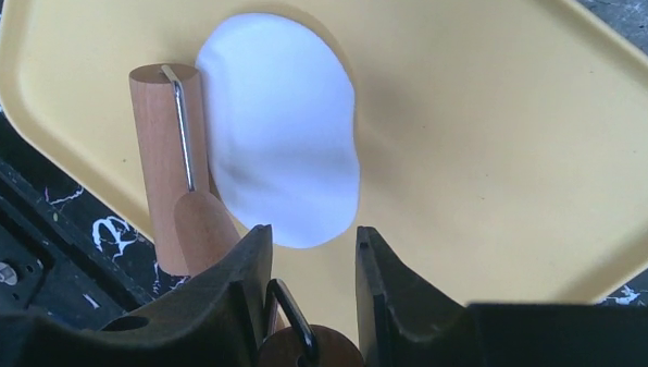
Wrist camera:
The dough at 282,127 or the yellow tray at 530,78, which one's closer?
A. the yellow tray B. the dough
A
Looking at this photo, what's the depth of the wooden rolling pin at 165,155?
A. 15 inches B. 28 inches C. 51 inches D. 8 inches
D
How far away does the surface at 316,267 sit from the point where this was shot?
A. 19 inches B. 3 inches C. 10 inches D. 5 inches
C
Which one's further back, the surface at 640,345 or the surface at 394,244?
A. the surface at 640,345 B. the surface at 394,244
B
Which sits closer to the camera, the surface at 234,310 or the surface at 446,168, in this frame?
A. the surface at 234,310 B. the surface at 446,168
A
